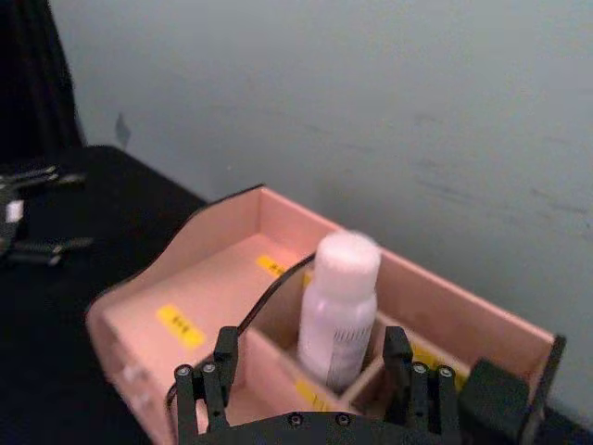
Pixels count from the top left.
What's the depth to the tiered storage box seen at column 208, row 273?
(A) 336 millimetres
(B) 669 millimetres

(A)

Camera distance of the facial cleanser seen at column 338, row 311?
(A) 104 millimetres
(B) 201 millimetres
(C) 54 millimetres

(B)

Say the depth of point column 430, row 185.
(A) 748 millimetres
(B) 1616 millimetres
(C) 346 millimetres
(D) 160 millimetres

(C)

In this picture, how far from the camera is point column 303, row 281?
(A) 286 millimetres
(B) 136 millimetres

(A)

